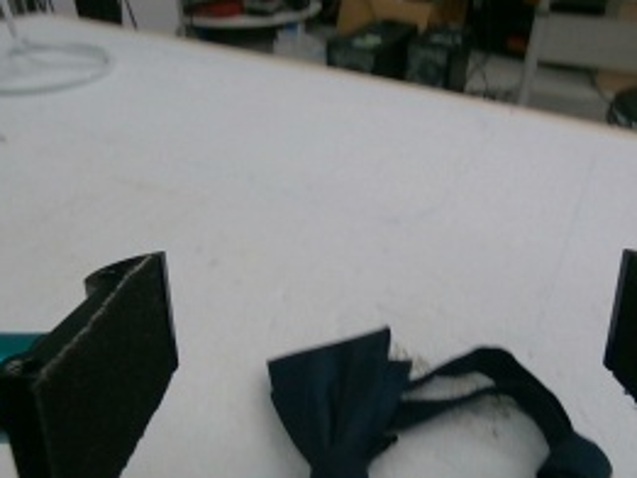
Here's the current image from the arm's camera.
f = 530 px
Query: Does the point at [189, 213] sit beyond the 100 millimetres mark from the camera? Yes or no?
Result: Yes
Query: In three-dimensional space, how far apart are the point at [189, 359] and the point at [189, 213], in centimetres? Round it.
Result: Around 11 centimetres
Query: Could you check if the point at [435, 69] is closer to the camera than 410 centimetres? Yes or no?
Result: Yes
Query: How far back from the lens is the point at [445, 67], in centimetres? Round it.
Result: Around 174 centimetres
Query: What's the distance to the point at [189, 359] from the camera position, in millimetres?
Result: Around 209 millimetres
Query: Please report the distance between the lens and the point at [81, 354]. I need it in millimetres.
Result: Around 68 millimetres
